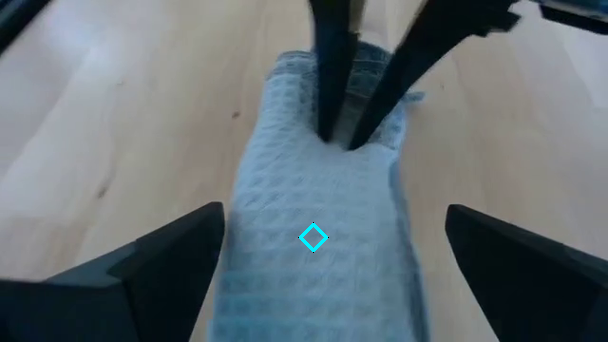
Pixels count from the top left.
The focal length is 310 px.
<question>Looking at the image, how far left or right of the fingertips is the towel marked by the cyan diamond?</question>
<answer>0.007m left.</answer>
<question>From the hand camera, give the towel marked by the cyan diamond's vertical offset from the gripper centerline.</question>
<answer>0.007m down.</answer>
